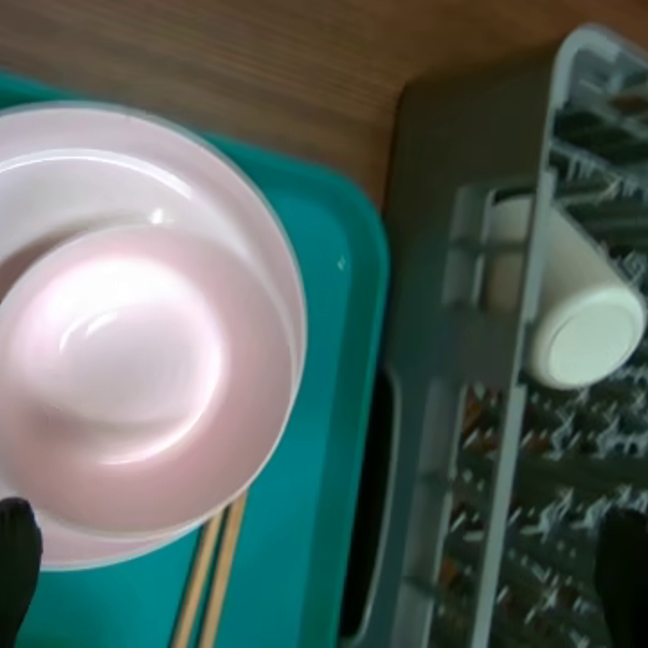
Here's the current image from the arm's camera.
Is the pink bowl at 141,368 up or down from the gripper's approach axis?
down

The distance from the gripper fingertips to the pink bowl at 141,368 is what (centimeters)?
18.3 cm

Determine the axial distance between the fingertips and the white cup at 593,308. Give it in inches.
6.4 in

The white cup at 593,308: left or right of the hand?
right

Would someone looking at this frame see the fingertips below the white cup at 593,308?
yes

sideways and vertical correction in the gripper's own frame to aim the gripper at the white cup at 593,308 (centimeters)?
right: 12.0 cm, down: 3.4 cm

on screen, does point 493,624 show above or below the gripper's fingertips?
below

